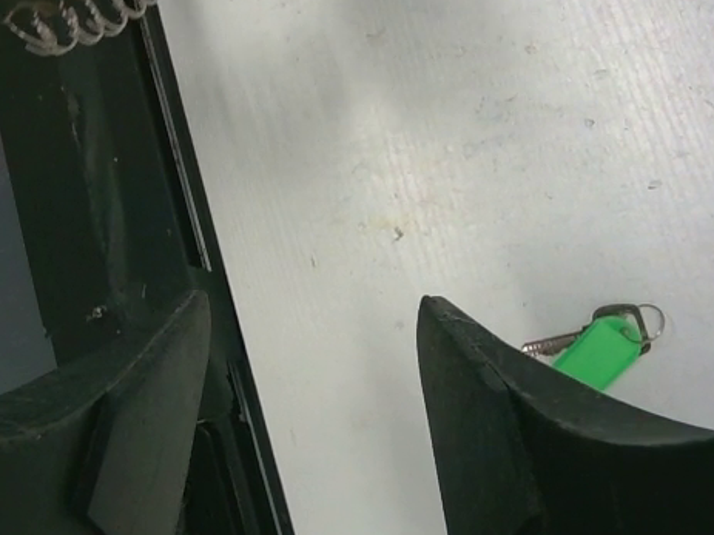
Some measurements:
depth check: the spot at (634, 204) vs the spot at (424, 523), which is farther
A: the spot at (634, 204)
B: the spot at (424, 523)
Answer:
B
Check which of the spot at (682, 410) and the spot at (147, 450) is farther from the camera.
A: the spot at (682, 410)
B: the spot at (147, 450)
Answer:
A
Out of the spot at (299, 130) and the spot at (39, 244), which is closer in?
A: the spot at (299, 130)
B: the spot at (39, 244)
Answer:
A
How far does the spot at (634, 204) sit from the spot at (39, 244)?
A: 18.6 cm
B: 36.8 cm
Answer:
B
